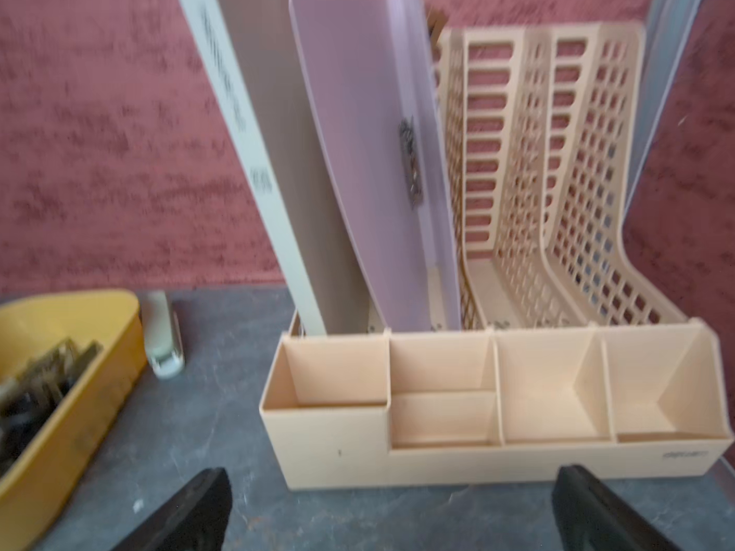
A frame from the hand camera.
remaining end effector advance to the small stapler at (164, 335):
24.9 centimetres
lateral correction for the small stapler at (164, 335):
left
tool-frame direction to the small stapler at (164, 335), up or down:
down
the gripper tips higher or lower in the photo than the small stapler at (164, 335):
lower
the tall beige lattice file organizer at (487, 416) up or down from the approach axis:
down
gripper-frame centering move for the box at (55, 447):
24.4 centimetres left / 12.1 centimetres down
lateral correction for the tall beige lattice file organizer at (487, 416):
7.7 centimetres right
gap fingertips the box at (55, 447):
29.6 centimetres
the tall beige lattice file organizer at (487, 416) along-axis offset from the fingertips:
14.2 centimetres
